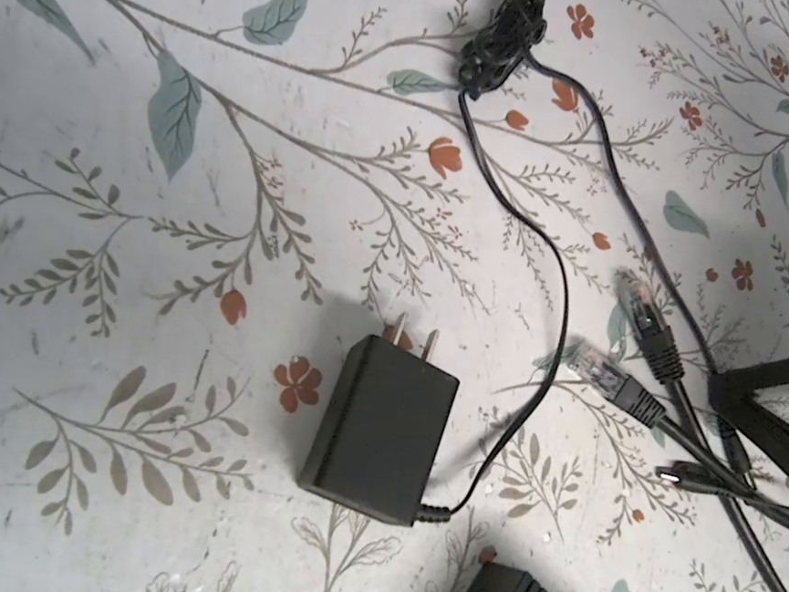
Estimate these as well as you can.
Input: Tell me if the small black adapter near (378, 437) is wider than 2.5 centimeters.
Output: yes
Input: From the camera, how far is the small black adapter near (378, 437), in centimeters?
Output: 19.0 centimeters or so.
